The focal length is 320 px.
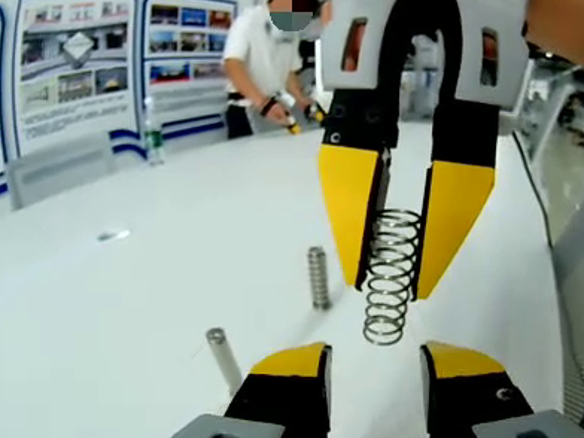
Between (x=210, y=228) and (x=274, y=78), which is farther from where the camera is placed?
(x=274, y=78)

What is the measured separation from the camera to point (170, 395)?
191 millimetres

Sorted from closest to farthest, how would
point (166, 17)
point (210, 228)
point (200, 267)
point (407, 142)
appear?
point (200, 267)
point (210, 228)
point (407, 142)
point (166, 17)

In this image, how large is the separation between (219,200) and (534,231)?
521 mm

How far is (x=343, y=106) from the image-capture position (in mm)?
99

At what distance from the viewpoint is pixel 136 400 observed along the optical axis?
0.605 ft

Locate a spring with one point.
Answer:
[386,304]

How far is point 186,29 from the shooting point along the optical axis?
2.098 metres

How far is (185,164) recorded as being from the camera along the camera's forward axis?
939mm

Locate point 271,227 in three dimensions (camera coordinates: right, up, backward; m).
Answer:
(-0.028, -0.012, -0.443)

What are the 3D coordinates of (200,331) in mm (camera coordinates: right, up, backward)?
(-83, -96, -255)

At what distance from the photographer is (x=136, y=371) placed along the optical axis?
0.211 metres

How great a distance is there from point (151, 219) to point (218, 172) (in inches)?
12.31

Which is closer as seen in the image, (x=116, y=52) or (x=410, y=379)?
(x=410, y=379)

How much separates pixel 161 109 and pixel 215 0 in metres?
1.051

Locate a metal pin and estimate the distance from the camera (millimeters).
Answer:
(224, 358), 168 millimeters

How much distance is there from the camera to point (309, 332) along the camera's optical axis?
24.4 centimetres

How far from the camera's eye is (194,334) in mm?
252

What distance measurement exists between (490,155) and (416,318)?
0.194m
